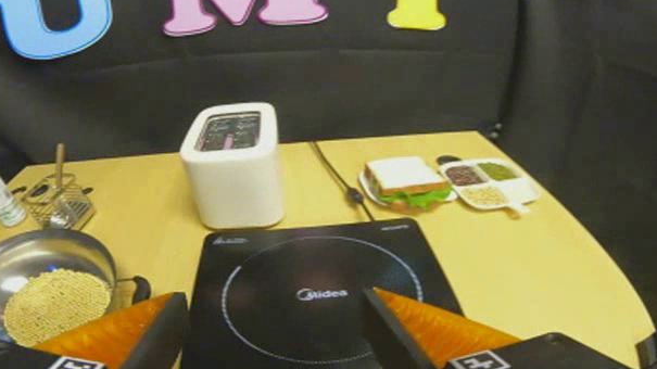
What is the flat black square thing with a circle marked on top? An induction cooktop
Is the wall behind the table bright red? No, it's black.
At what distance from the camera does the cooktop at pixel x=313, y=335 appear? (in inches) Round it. Approximately 11 inches.
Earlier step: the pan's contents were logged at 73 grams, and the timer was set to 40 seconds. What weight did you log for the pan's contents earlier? I logged the pan's contents at 73 grams.
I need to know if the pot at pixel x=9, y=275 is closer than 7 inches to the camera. Nope
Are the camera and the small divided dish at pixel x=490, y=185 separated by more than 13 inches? Yep
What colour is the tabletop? Light yellowish wood
